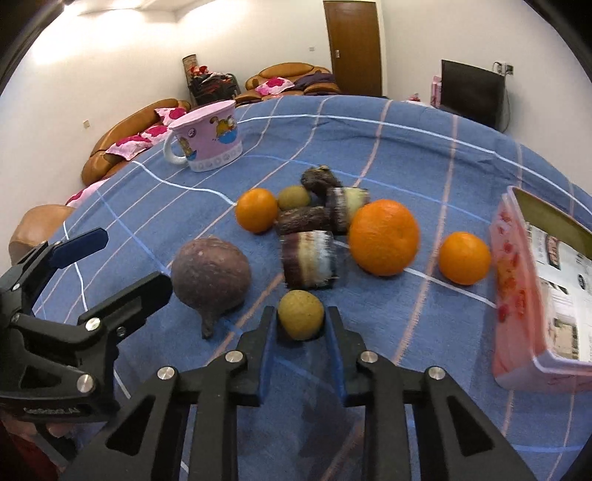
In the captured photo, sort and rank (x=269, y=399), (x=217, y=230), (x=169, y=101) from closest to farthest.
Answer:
(x=269, y=399) < (x=217, y=230) < (x=169, y=101)

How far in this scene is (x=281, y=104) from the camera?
12.19 inches

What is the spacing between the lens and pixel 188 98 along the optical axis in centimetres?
308.8

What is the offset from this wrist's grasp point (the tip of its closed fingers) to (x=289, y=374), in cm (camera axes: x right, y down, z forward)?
(-0.6, 2.7, -2.0)

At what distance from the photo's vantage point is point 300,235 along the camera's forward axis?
0.134 metres

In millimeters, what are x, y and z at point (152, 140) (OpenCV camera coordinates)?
(-1509, -1184, 1772)

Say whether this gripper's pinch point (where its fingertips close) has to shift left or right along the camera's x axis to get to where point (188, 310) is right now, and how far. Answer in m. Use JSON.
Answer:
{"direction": "left", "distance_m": 0.078}

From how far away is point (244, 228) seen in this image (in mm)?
182

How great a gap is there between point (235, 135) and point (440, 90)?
79.48 inches

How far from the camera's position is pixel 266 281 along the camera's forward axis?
0.153 metres

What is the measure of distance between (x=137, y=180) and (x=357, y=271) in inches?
14.60

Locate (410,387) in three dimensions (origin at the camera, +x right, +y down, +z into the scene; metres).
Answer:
(0.038, 0.045, 0.061)

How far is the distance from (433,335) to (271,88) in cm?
348.1

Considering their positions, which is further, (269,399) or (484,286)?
(484,286)

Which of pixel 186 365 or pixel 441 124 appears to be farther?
pixel 441 124

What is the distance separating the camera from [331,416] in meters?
0.091

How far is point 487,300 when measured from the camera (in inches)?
4.57

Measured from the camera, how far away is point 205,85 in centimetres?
279.0

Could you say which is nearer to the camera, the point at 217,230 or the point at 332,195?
the point at 332,195

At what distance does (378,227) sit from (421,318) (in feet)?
0.201

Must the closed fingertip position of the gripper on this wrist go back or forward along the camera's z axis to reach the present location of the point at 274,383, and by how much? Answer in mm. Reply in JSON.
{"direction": "back", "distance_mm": 22}

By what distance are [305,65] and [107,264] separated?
156.15 inches

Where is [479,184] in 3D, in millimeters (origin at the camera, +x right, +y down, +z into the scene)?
(191, -74, 175)

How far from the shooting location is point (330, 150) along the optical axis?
0.841 feet

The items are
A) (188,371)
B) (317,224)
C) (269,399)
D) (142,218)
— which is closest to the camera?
(188,371)

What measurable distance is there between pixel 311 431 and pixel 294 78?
384.3cm

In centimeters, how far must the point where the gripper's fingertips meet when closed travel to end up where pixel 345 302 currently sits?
2.9
